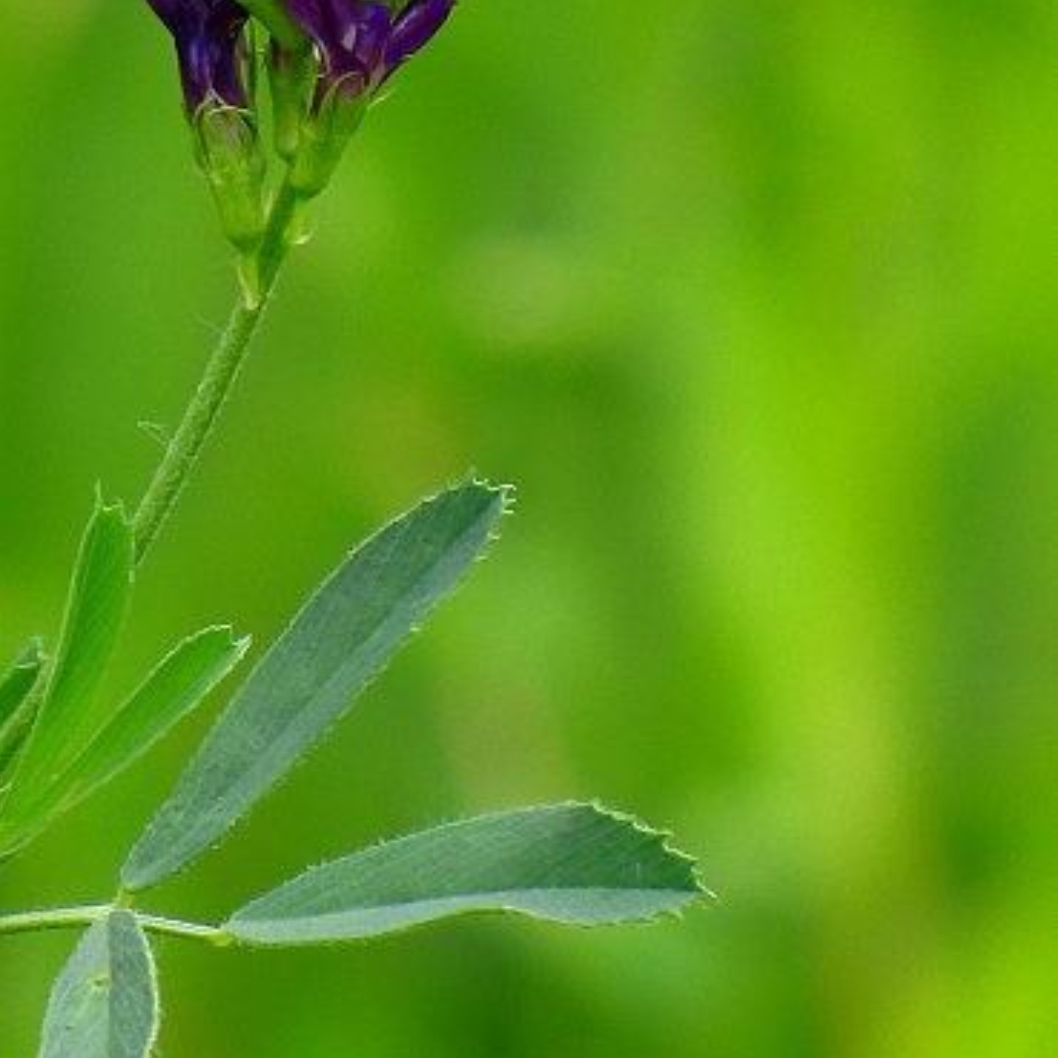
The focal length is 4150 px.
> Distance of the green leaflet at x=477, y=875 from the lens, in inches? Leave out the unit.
6.9
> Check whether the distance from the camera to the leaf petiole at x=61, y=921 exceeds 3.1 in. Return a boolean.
true
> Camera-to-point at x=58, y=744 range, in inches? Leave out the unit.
6.7
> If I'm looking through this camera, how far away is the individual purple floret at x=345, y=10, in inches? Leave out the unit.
7.0
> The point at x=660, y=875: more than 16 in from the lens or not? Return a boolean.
false
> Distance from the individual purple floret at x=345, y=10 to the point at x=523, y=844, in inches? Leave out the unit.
1.4
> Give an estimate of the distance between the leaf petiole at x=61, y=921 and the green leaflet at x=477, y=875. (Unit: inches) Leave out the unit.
0.7
